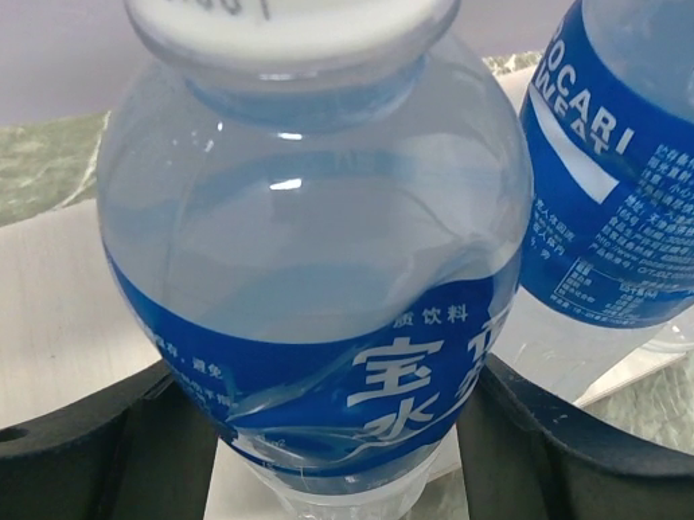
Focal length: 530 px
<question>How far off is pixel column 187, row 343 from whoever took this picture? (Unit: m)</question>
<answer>0.064 metres</answer>
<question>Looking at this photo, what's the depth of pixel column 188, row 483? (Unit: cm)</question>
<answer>11.2 centimetres</answer>
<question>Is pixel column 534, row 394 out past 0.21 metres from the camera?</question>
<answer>no</answer>
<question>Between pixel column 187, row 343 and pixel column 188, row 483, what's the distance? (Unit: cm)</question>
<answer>6.3 centimetres</answer>
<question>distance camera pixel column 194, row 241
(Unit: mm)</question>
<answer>60 millimetres</answer>
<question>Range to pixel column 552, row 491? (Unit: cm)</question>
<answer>6.7 centimetres</answer>
